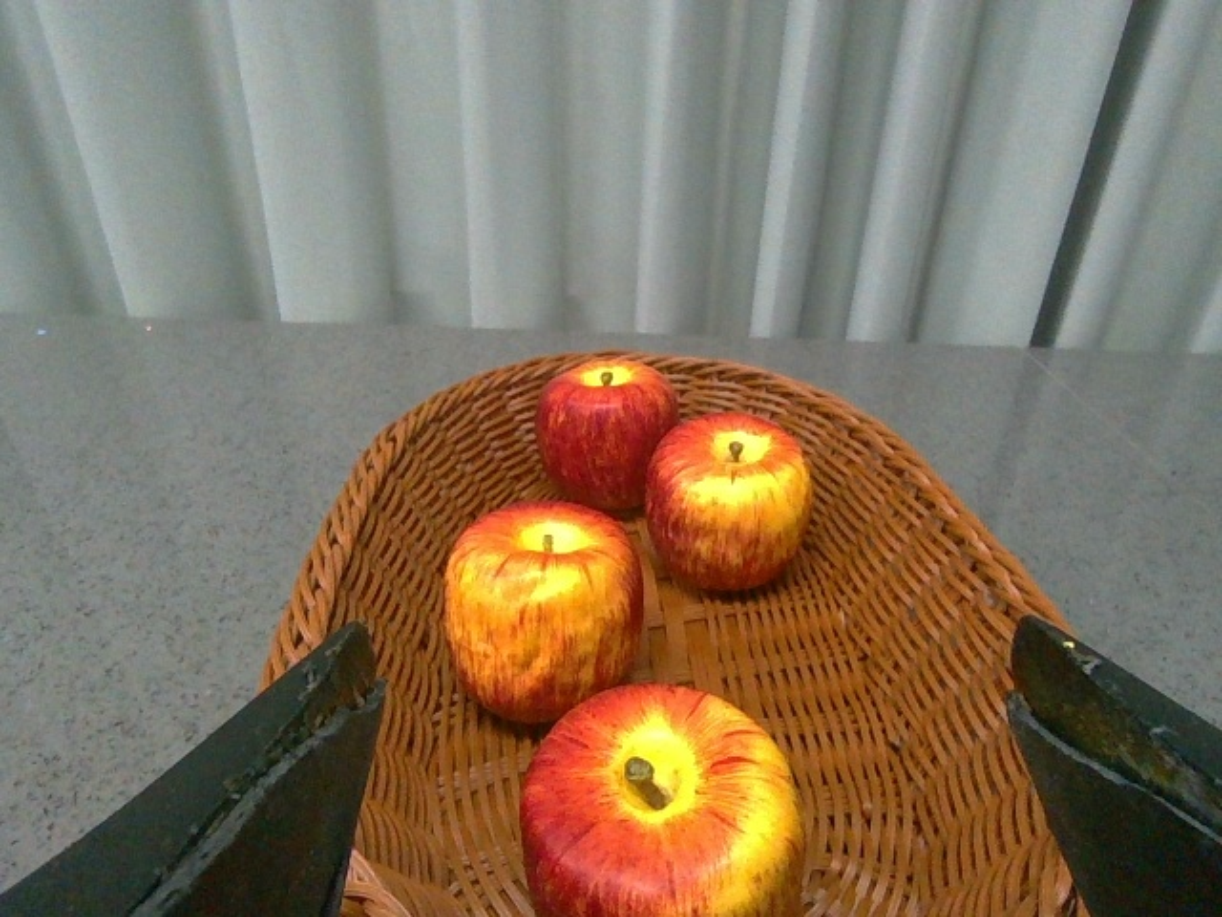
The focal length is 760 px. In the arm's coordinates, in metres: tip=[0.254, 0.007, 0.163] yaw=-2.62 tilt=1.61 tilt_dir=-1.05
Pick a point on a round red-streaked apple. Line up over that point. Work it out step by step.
Round red-streaked apple: pixel (659, 797)
Spot straight below the gripper: below the picture
Gap right in the picture ≈ 0.005 m
Gap up in the picture ≈ 0.037 m
Picture right, in the arm's axes = (cos(yaw), sin(yaw)) = (cos(-2.62), sin(-2.62)) = (-0.867, -0.498)
Picture up, in the arm's axes = (-sin(yaw), cos(yaw)) = (0.498, -0.867)
Move = gap right * picture right + gap up * picture up = 0.005 * (-0.867, -0.498) + 0.037 * (0.498, -0.867) = (0.014, -0.035) m
New position = tip + move = (0.254, 0.007) + (0.014, -0.035) = (0.268, -0.028) m
Length of the move = sqrt(0.014^2 + (-0.035)^2) = 0.038 m
Lined up before the move (within 0.02 m)? 0.038 >= 0.02, so no
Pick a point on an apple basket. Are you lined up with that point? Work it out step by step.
Apple basket: pixel (867, 658)
Spot straight below the gripper: below the picture
Gap right in the picture ≈ 0.097 m
Gap up in the picture ≈ 0.148 m
Picture right, in the arm's axes = (cos(yaw), sin(yaw)) = (cos(-2.62), sin(-2.62)) = (-0.867, -0.498)
Picture up, in the arm's axes = (-sin(yaw), cos(yaw)) = (0.498, -0.867)
Move = gap right * picture right + gap up * picture up = 0.097 * (-0.867, -0.498) + 0.148 * (0.498, -0.867) = (-0.010, -0.177) m
New position = tip + move = (0.254, 0.007) + (-0.010, -0.177) = (0.244, -0.170) m
Length of the move = sqrt((-0.010)^2 + (-0.177)^2) = 0.177 m
Lined up (within 0.02 m)? 0.177 >= 0.02, so no
